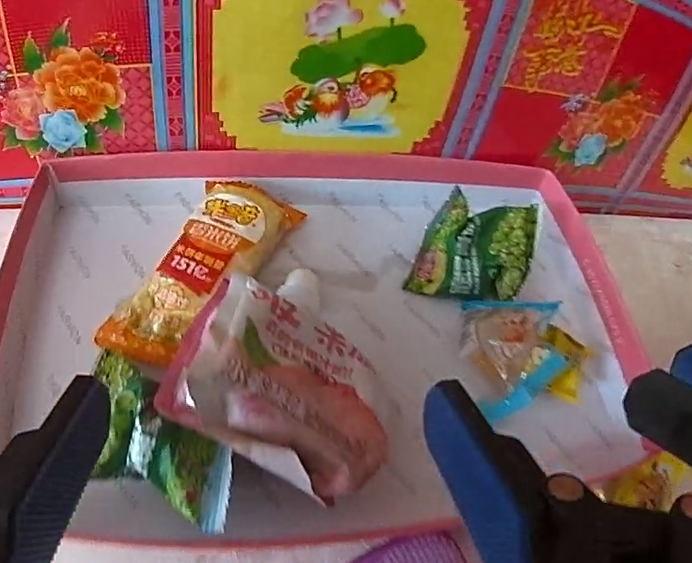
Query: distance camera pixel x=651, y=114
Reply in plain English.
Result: Pixel x=651, y=114 is at a depth of 10.2 inches.
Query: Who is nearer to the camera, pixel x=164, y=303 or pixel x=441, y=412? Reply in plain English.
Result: Comparing how far pixel x=164, y=303 and pixel x=441, y=412 are from the camera, the nearer is pixel x=441, y=412.
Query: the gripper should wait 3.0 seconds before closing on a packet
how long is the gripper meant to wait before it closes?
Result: it should wait 3.0 seconds.
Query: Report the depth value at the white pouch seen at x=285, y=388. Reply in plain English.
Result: The white pouch seen at x=285, y=388 has a depth from the camera of 5.6 inches.
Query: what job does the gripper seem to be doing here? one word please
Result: sorting
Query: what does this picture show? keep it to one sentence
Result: a robot-style gripper is over a pink-rimmed white box with an assortment of packaged snacks inside.
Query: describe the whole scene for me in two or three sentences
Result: a shallow white box with a pink rim holds several packaged snacks, including an orange wrapper, green packets, small clear and blue wrappers and a pink and white pouch with a spout. dark gripper fingers reach in from the bottom and right edges. behind the box is a bright red and yellow patterned covering with flowers and ducks on it.
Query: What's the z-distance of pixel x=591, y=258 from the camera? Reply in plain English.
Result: The camera's distance to pixel x=591, y=258 comes out to 9.6 inches.
